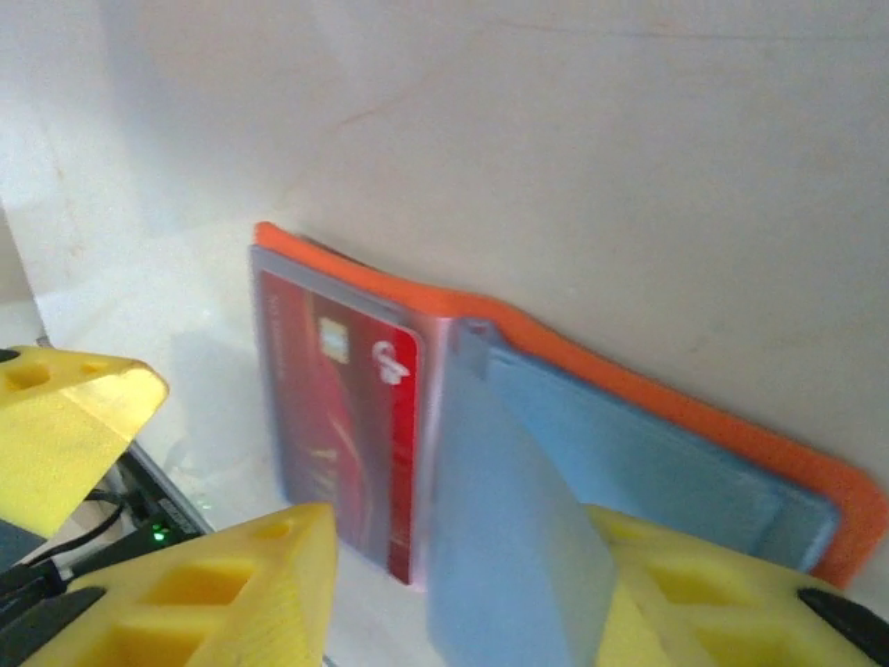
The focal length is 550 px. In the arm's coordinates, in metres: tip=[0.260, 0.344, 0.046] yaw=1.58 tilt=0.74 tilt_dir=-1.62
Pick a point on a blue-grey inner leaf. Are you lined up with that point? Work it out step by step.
Blue-grey inner leaf: at (514, 514)
Going straight down, the gripper lands at: (529, 464)
Offset right in the image ≈ -0.002 m
Offset up in the image ≈ -0.014 m
Image right, in the arm's axes = (cos(yaw), sin(yaw)) = (cos(1.58), sin(1.58)) = (-0.009, 1.000)
Image up, in the arm's axes = (-sin(yaw), cos(yaw)) = (-1.000, -0.009)
Move = offset right × image right + offset up × image up = -0.002 × (-0.009, 1.000) + (-0.014) × (-1.000, -0.009) = (0.014, -0.002) m
Target = tip + move = (0.260, 0.344) + (0.014, -0.002) = (0.274, 0.342) m
Distance to move = √(0.014² + (-0.002)²) = 0.014 m
Lined up (within 0.02 m)? 0.014 < 0.02, so yes
